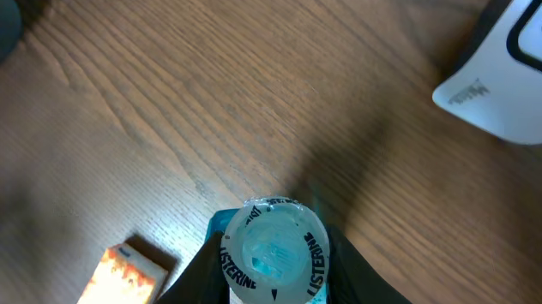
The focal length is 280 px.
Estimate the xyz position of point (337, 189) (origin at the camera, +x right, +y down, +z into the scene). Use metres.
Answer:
(0.057, 0.032, 0.239)

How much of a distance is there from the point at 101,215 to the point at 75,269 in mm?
55

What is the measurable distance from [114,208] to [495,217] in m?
0.329

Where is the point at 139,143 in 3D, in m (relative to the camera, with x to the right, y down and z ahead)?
(-0.120, -0.008, 0.253)

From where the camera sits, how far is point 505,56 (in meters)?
0.172

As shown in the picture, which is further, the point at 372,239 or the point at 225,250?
the point at 372,239

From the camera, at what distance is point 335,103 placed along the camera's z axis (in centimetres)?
24.3

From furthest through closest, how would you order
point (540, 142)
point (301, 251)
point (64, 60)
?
point (64, 60), point (540, 142), point (301, 251)

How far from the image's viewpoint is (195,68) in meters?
0.253

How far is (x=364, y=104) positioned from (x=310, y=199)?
0.310ft

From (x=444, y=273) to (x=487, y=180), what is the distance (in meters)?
0.086

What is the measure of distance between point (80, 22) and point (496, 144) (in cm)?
39.2

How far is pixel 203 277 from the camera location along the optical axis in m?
0.065

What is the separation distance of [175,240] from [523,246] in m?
0.292

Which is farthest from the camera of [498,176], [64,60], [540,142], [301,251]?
[64,60]

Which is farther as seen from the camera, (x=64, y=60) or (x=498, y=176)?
(x=64, y=60)

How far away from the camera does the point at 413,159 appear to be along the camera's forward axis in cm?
23.6

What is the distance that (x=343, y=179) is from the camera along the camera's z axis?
239 mm

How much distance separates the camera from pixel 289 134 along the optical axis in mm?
245

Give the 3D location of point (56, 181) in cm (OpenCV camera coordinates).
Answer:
(-20.1, 2.8, 25.6)

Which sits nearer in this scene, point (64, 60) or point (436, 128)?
point (436, 128)

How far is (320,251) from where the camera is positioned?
0.078 m

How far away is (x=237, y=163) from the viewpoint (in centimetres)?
24.6
